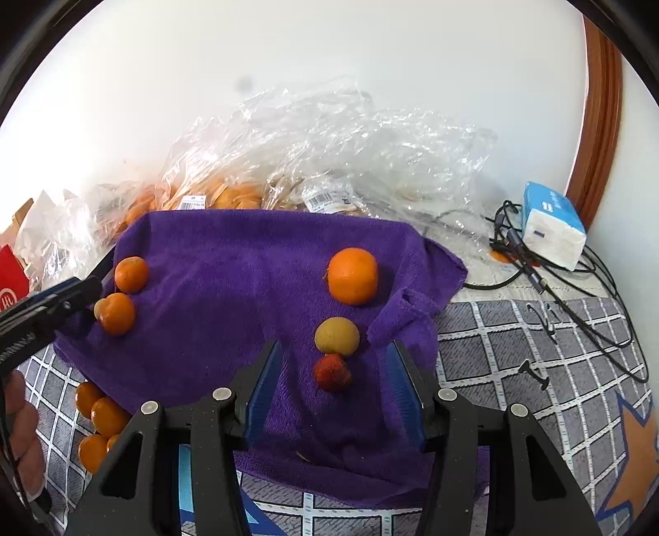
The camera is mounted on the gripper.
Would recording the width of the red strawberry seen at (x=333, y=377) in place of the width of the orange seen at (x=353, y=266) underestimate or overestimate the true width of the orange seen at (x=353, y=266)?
underestimate

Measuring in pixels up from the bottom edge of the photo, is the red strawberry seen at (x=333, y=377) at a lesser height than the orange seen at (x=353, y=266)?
yes

